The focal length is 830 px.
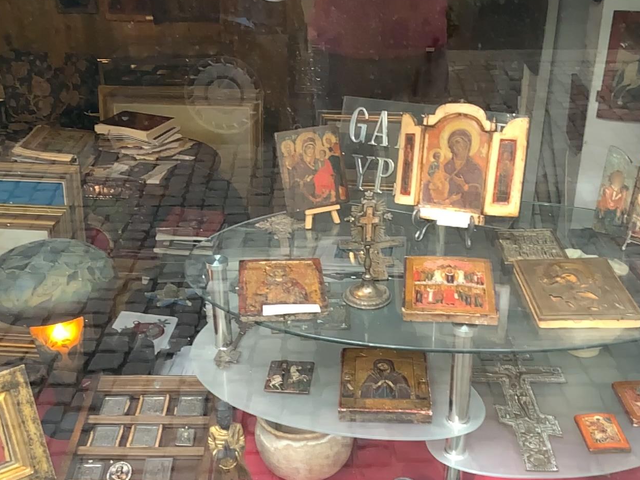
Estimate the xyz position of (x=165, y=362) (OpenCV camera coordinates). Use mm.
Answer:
(-270, 215, 1424)

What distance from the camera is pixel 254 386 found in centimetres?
141

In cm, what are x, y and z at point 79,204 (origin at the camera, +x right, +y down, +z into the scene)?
(-30, -4, 103)

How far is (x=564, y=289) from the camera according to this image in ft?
3.98

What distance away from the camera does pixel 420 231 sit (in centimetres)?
140

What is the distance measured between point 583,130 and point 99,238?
0.61 meters

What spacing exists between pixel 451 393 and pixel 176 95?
72cm

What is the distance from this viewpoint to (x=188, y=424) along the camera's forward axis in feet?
5.14

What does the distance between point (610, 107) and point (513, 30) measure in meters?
0.16

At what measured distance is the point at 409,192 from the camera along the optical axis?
102cm

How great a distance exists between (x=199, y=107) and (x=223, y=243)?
448 millimetres

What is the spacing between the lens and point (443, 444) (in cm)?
131

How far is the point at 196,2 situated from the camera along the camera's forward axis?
2.99 ft

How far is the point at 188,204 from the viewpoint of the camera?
1.02m

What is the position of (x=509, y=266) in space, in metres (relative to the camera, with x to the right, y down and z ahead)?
(0.28, 0.04, 1.20)

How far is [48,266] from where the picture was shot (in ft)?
4.73

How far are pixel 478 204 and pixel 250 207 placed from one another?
29 cm

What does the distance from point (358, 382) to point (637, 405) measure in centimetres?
46
